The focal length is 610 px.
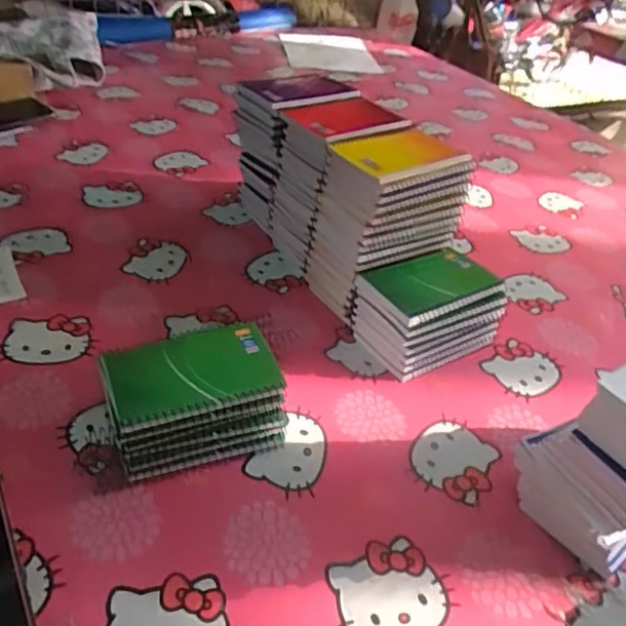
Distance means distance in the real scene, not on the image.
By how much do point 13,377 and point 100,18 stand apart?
0.96 metres

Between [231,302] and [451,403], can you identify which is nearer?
[451,403]

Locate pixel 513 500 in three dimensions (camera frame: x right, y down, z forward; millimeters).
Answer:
(166, 155, 510)

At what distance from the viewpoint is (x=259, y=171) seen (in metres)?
0.79

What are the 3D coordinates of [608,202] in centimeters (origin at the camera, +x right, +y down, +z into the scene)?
(48.8, -18.3, 101.7)

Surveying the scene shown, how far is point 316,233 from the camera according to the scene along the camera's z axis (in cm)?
69.5

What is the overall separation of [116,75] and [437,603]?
1182 mm

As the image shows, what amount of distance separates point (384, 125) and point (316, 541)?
44.9cm

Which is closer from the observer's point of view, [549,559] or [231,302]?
[549,559]

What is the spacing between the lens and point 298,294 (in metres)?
0.72

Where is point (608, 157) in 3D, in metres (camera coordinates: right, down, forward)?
(0.570, -0.300, 1.187)

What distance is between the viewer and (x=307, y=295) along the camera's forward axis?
2.337ft

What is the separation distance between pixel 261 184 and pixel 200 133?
14.13 inches

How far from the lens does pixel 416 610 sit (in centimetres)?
43.0

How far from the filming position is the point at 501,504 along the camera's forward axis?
1.656ft

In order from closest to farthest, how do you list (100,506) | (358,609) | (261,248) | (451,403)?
(358,609)
(100,506)
(451,403)
(261,248)

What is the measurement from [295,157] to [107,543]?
45.4 centimetres

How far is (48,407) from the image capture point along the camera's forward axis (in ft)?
1.77

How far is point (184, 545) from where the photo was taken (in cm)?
45.1

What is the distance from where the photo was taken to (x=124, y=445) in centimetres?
45.8

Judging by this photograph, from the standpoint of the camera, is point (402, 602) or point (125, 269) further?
point (125, 269)

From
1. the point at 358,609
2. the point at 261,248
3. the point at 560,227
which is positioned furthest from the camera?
the point at 560,227

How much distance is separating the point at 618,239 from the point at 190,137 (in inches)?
27.69
